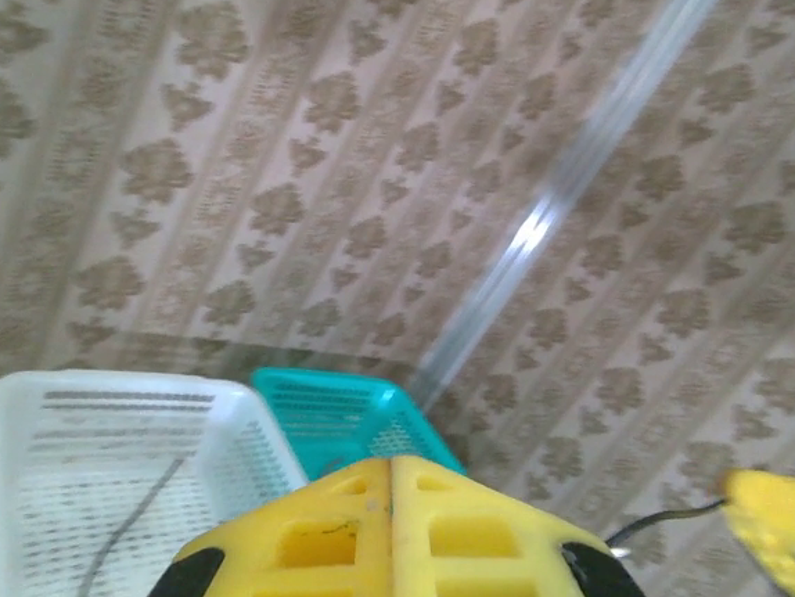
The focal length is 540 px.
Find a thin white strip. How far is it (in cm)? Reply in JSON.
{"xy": [471, 320], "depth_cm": 92.1}
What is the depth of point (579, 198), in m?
0.841
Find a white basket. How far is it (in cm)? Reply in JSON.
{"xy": [83, 442], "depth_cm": 53.2}
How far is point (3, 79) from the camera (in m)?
0.419
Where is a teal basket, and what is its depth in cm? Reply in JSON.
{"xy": [340, 419], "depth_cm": 79.7}
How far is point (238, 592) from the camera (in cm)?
5.7
